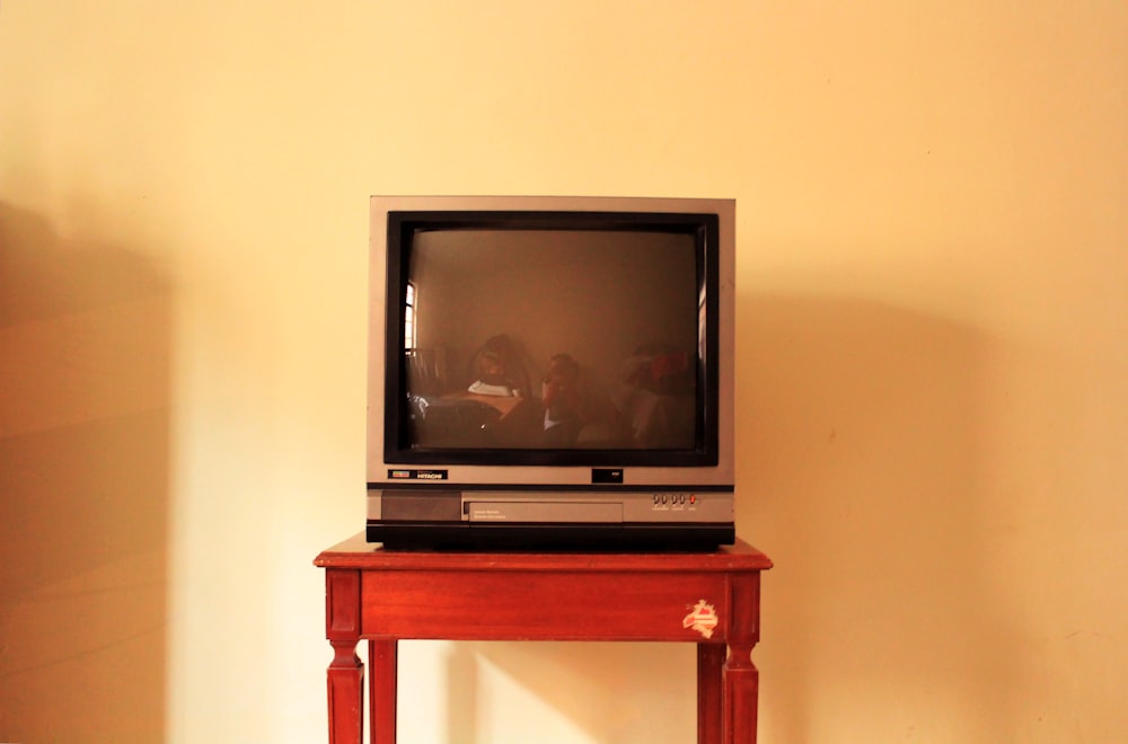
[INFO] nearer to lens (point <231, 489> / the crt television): The crt television.
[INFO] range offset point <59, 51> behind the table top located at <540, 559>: 0.5 meters.
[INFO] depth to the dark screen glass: 1.3 meters.
